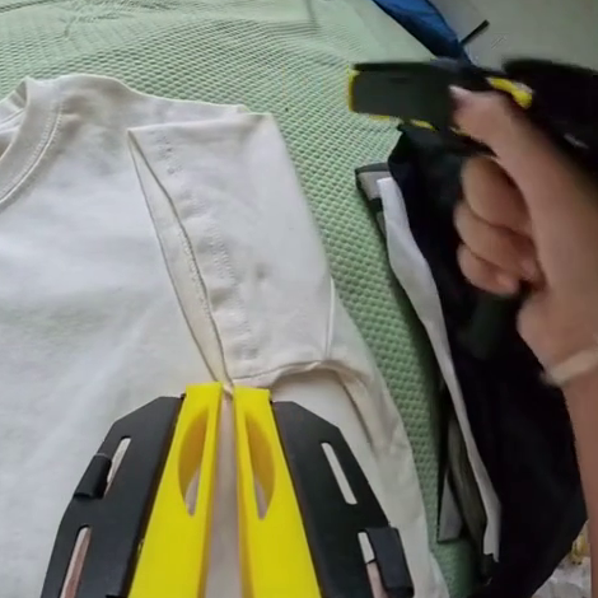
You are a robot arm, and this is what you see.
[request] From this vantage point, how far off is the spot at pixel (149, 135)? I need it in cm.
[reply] 28.0 centimetres
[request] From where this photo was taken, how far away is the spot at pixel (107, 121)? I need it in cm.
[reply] 26.4 centimetres
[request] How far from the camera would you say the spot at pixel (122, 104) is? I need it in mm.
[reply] 278 millimetres
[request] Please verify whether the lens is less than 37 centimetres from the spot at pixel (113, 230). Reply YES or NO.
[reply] YES
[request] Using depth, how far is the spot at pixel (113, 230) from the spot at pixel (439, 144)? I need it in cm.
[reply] 27.8 centimetres
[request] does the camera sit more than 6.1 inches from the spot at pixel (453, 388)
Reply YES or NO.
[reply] YES
